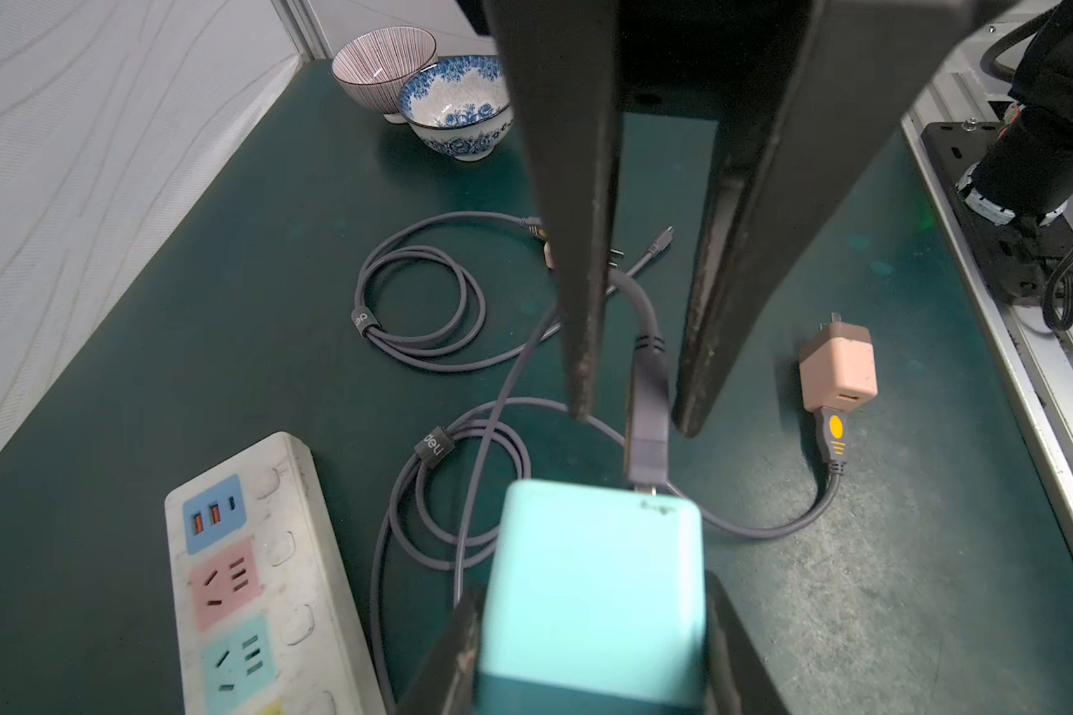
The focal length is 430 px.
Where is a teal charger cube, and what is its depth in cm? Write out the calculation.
Location: (593, 620)
Edges: (483, 618), (704, 637)
Apparent size = sqrt((704 - 483)^2 + (637 - 618)^2) = 222 px
Real size: about 4.1 cm
Depth = focal length * real size / apparent size = 430 * 4.1 / 222 = 7.9 cm
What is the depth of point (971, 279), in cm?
32.7
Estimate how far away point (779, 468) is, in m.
0.271
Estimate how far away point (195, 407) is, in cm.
33.1
